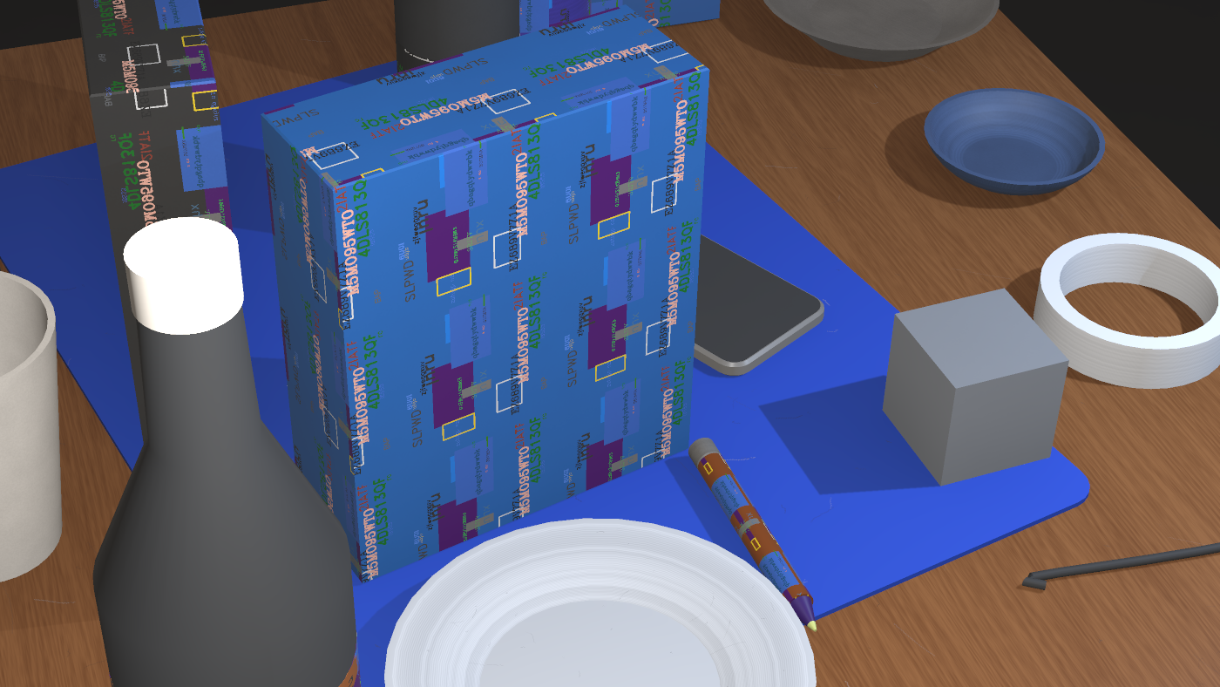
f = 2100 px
Q1. Say the depth of the bottle at x=215, y=500.
A1. 59cm, roughly.

Q2. What depth would a depth sensor at the camera report for the marker at x=752, y=528?
A2. Depth: 89cm.

Q3. Which one is farther, camera-wise: pixel x=925, y=282 or pixel x=354, y=339?
A3. Pixel x=925, y=282 lies farther out.

